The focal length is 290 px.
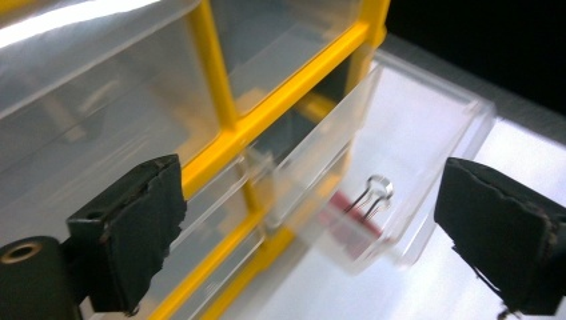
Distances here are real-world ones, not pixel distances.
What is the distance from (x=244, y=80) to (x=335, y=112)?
0.07 m

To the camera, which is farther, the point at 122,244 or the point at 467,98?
the point at 467,98

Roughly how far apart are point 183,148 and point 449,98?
0.17 m

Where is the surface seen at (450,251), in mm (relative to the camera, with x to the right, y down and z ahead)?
(186, 101, 320)

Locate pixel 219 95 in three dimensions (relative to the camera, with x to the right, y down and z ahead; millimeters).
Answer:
(-27, -28, 123)

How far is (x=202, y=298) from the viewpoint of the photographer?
0.21m

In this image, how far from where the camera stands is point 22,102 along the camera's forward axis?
6.1 cm

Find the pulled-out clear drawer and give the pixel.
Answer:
(427, 134)

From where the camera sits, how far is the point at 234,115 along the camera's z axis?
0.14 m

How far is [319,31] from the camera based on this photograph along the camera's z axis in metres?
0.17

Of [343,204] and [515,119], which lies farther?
[515,119]

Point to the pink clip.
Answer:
(347, 216)

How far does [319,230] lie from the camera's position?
17.9 centimetres

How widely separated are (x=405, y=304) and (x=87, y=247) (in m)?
0.31

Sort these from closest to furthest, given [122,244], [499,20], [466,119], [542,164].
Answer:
[122,244] < [466,119] < [542,164] < [499,20]

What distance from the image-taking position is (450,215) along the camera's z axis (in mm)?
85

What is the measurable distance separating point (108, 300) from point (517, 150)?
1.596 ft

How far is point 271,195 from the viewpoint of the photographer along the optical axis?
0.608 ft

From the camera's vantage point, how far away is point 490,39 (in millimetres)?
1014
